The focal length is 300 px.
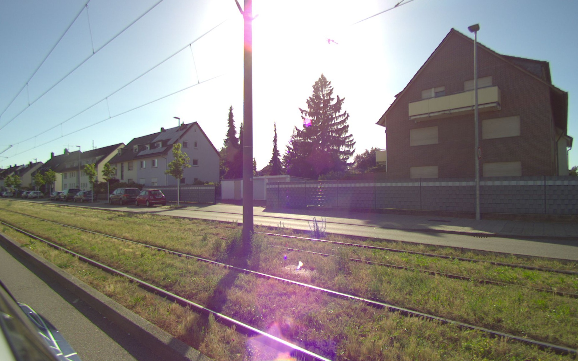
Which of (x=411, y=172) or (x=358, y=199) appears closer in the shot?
(x=358, y=199)

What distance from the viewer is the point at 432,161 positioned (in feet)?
69.7

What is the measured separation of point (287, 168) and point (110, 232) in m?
46.0

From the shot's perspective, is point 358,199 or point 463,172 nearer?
point 358,199

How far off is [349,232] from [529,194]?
28.2 feet

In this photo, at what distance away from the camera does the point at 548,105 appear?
17.0 metres

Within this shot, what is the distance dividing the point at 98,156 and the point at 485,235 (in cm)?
7746

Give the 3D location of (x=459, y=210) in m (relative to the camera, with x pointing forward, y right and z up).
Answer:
(14.59, 8.52, -1.47)

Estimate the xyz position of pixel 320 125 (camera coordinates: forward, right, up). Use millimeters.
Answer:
(46559, 5621, 8067)

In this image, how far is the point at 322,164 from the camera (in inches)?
1702

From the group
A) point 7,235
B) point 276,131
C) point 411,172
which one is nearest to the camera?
point 7,235

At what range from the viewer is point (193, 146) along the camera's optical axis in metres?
47.3

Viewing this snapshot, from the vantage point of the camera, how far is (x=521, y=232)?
10.8 m

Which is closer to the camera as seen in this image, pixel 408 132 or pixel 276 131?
pixel 408 132

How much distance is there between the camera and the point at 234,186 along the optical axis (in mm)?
32023

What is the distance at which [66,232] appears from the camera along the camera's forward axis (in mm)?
10845

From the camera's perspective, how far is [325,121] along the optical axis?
150 ft

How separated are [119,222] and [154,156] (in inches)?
1315

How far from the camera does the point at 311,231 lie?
37.1 feet

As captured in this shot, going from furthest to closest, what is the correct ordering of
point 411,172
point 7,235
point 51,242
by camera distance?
point 411,172
point 7,235
point 51,242

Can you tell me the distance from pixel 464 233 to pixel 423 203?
4991mm

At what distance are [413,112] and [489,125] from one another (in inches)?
181

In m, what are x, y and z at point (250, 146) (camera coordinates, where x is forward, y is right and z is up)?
(6.70, -0.76, 0.73)
